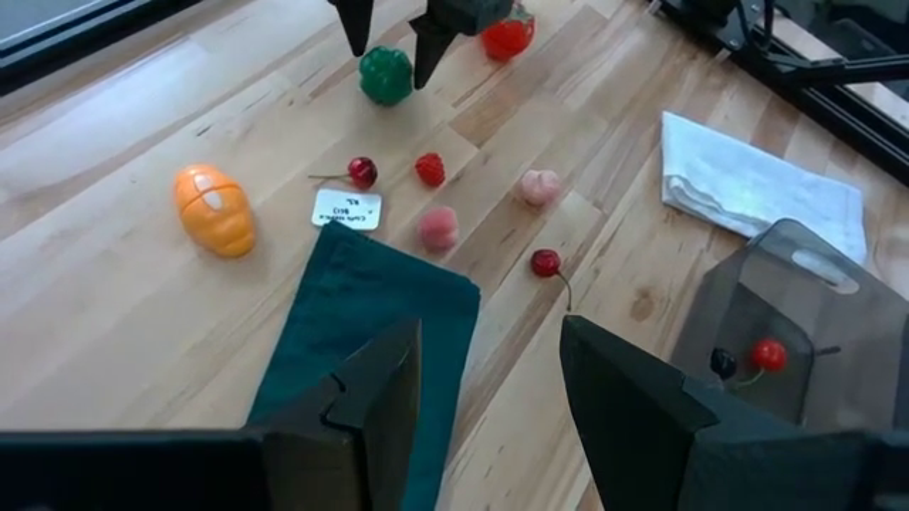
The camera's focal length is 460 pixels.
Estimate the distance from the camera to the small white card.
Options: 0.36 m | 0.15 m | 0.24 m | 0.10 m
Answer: 0.36 m
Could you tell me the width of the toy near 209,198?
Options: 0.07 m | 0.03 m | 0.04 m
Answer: 0.04 m
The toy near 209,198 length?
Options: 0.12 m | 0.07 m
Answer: 0.07 m
